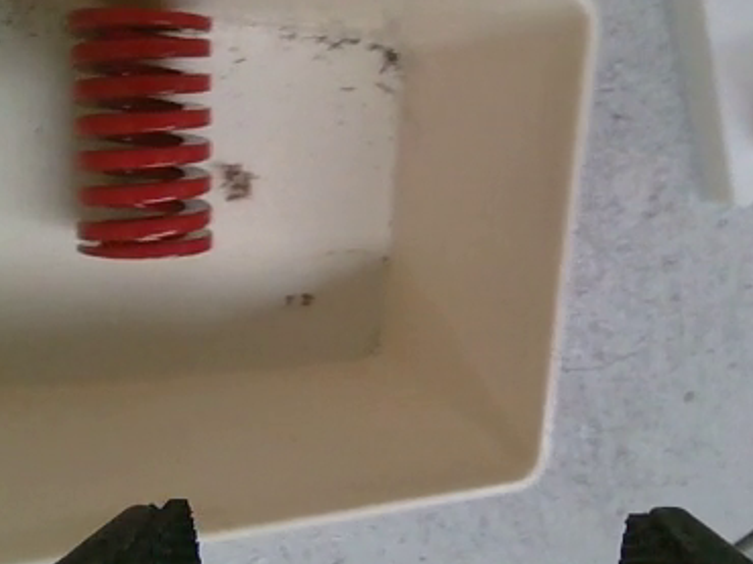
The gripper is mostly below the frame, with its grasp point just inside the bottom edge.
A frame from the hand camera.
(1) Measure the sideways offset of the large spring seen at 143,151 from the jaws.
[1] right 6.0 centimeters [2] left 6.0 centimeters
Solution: 2
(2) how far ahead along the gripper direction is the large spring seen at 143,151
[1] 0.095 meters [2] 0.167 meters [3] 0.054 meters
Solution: 1
